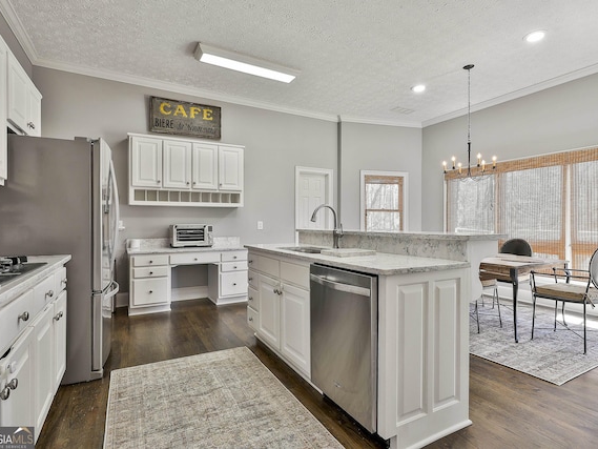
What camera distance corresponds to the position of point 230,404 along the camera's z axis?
7.02 ft

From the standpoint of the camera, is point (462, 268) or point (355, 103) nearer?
point (462, 268)

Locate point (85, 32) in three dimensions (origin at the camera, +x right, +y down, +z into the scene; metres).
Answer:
(-2.23, -2.01, 3.52)

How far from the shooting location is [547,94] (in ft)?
15.3

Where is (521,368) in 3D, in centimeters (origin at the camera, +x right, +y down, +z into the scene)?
(178, 115, 264)

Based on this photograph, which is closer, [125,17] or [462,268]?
[462,268]

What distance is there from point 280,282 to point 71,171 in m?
1.70

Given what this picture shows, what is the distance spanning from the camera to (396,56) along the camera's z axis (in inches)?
158

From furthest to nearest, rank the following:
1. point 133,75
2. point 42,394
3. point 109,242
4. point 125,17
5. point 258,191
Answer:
point 258,191 → point 133,75 → point 125,17 → point 109,242 → point 42,394

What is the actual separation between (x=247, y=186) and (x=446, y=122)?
3.95 meters

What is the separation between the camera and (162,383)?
2.43 metres

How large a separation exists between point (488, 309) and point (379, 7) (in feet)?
12.7

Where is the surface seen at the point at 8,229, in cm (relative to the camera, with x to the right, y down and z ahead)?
(-193, 4, 225)

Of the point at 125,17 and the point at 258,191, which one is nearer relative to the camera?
the point at 125,17

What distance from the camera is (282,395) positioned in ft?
7.30

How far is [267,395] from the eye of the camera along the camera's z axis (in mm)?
2234

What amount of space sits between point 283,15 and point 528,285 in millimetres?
4773

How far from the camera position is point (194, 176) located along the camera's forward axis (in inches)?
186

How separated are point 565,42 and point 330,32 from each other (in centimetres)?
261

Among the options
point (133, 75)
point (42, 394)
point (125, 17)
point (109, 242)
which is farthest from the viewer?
point (133, 75)

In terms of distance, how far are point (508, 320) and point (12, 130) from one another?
526 cm

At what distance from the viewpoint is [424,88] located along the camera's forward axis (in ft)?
16.5

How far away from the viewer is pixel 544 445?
5.68 ft
